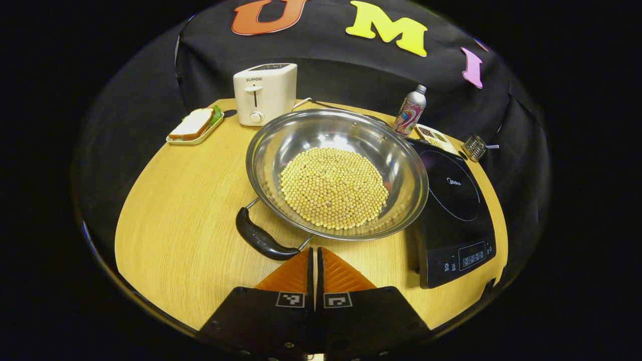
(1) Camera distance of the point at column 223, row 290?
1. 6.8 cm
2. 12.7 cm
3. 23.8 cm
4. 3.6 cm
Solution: 2. 12.7 cm
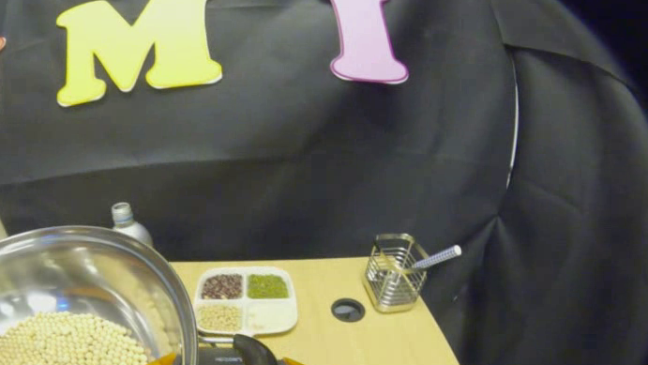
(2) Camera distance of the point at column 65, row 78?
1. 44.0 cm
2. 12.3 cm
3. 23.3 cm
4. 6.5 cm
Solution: 1. 44.0 cm
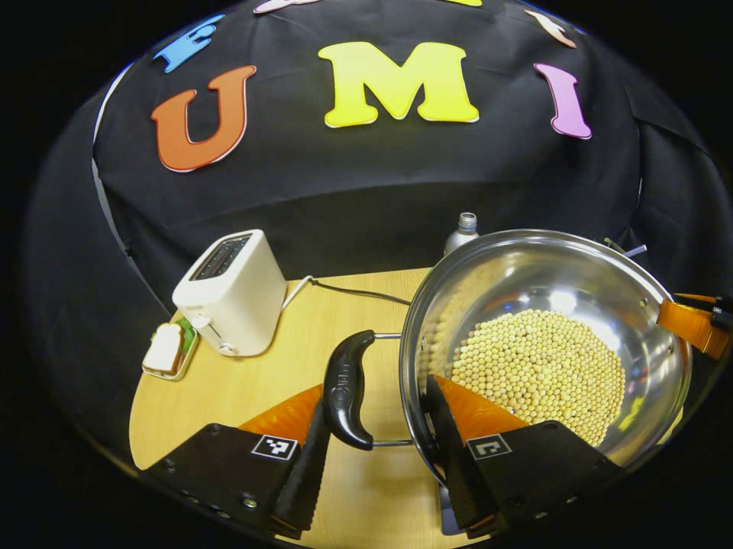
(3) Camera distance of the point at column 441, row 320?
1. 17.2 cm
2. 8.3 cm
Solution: 1. 17.2 cm
